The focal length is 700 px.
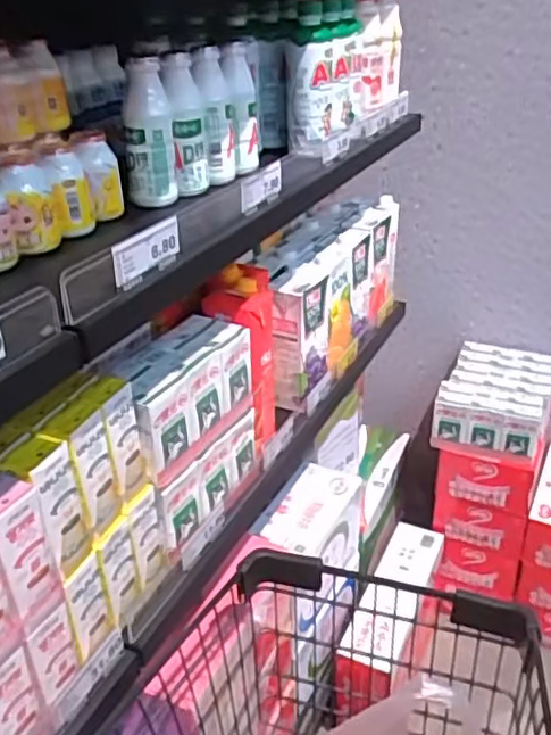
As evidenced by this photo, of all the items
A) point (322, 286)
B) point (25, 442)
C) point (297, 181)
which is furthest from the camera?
point (322, 286)

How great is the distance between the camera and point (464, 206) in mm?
1455

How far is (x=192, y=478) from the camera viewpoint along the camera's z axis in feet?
2.54

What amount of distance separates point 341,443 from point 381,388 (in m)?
0.33

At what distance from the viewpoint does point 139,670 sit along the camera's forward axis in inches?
27.25

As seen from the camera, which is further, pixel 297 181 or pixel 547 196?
pixel 547 196

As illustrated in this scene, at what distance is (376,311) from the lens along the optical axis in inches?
50.94

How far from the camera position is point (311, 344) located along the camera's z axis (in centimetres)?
103.3

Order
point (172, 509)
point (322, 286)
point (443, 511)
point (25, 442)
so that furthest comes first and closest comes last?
point (443, 511), point (322, 286), point (172, 509), point (25, 442)

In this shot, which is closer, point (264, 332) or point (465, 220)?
point (264, 332)

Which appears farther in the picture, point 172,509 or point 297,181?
point 297,181

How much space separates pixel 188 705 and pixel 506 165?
1120mm

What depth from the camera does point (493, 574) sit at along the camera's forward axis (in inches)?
57.61

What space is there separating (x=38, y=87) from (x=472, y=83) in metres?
0.95

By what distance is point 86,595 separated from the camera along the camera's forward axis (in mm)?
626

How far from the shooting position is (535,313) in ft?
4.84

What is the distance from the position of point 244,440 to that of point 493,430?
650mm

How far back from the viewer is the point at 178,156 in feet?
2.50

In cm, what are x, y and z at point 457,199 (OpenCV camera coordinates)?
(37.9, -34.8, 145.4)

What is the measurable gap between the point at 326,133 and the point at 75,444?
0.55 m

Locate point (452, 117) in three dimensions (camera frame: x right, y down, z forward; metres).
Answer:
(0.357, -0.501, 1.410)

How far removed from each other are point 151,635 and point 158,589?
45mm

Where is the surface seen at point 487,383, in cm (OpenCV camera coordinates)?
(43.0, 3.4, 140.4)
